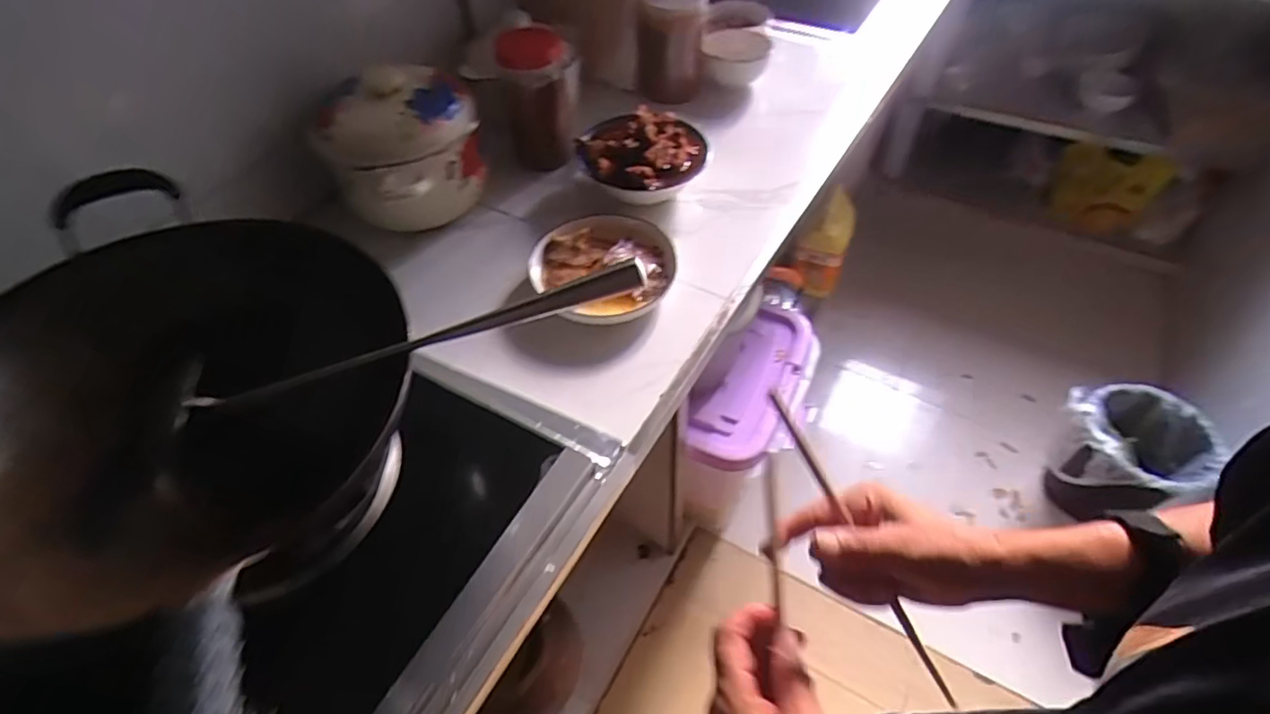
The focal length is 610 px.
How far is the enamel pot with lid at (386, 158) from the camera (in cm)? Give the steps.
Endpoints: (308, 141), (478, 141)
Physical span ≈ 21.4 cm
Span in pixels = 478 − 308 = 170 px
Depth = focal length × physical span ÷ span in pixels = 610 × 21.4 ÷ 170 = 76.8 cm
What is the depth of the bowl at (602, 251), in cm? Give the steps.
Endpoints: (528, 269), (677, 269)
Physical span ≈ 18.2 cm
Span in pixels = 677 − 528 = 149 px
Depth = focal length × physical span ÷ span in pixels = 610 × 18.2 ÷ 149 = 74.5 cm
